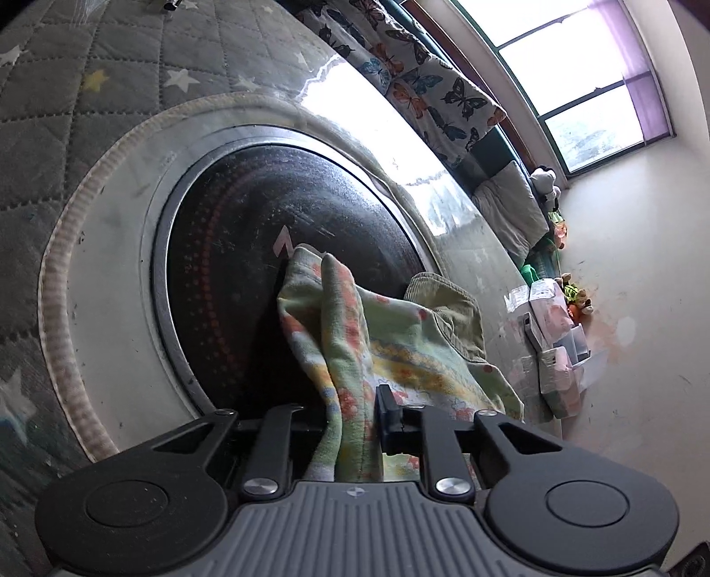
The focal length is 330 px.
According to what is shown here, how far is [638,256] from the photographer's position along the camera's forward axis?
5.456 ft

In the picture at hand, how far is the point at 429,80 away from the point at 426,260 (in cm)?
159.8

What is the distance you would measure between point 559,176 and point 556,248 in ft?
2.766

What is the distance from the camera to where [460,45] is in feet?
5.628

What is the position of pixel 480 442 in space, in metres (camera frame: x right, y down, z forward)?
(0.035, 0.037, 0.085)

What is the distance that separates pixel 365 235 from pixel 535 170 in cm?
246.8

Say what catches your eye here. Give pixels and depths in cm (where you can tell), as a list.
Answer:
- soft panda toy [544,179]: 187.0 cm
- big round black glass plate [266,248]
- shiny metal ring [156,283]
- floral garment [390,337]: 19.8 cm
- bright window [590,84]
- worktop [110,132]: 11.1 cm

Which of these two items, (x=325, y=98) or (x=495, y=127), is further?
(x=495, y=127)

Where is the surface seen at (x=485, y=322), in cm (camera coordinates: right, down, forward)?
(15.2, 1.1, 37.3)

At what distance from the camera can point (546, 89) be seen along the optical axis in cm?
191.1

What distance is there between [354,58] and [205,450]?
162.4 cm

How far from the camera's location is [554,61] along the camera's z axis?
1.685 m

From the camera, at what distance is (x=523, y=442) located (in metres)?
0.078

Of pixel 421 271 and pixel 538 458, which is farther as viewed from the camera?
pixel 421 271

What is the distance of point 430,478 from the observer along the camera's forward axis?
0.063 m

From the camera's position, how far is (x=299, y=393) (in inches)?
6.21

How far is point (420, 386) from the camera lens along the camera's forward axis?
19.6cm

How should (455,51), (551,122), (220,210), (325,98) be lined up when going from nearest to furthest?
(220,210) < (325,98) < (455,51) < (551,122)
